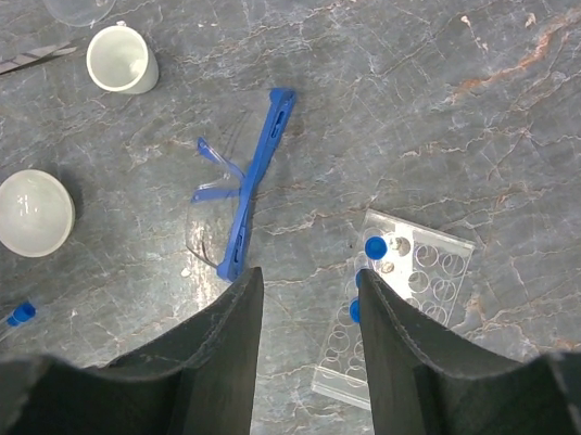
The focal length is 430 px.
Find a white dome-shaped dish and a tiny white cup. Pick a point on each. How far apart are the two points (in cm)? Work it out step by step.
White dome-shaped dish: pixel (32, 209), depth ≈ 32.4 cm
Tiny white cup: pixel (121, 63), depth ≈ 31.3 cm
Offset in the image plane ≈ 13.2 cm
Depth offset = 32.4 - 31.3 = 1.1 cm
Total distance = √(offset in the image plane² + depth offset²) = √(13.2² + 1.1²) = 13.2 cm
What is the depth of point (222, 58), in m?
0.33
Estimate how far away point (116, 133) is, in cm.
33.5
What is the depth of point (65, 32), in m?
0.34
